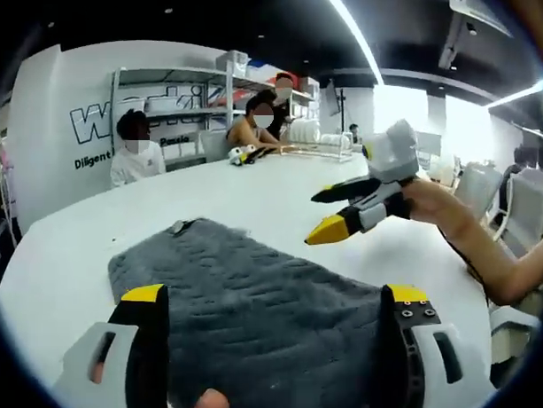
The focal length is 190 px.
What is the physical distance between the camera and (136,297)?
0.073 m

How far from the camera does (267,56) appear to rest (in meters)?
3.140

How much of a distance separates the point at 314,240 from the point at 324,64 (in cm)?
532.0

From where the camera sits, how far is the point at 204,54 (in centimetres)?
226.8

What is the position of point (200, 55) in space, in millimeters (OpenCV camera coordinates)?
(-1183, -2467, 2224)

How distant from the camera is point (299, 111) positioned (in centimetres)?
403.8

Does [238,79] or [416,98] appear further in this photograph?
[416,98]

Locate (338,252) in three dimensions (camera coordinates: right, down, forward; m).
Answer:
(0.097, 0.070, 0.253)

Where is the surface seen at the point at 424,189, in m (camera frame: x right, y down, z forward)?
(0.200, -0.020, 0.184)

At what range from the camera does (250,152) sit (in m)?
1.070

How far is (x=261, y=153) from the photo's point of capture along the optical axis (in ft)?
3.356

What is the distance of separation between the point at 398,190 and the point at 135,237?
0.436 meters

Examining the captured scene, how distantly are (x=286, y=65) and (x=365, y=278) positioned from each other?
4975mm

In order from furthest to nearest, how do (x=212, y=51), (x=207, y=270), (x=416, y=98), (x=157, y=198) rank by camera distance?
1. (x=416, y=98)
2. (x=212, y=51)
3. (x=157, y=198)
4. (x=207, y=270)

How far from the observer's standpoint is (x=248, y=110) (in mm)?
1501

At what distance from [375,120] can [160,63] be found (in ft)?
18.605

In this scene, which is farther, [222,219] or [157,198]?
[157,198]

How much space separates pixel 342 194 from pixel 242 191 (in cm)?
30.6

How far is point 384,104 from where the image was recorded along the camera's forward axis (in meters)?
4.336

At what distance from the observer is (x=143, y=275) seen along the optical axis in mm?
171

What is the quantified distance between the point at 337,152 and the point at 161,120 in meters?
2.371

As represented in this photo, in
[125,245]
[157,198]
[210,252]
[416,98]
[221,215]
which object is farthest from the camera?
[416,98]

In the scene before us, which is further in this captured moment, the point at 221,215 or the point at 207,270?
the point at 221,215
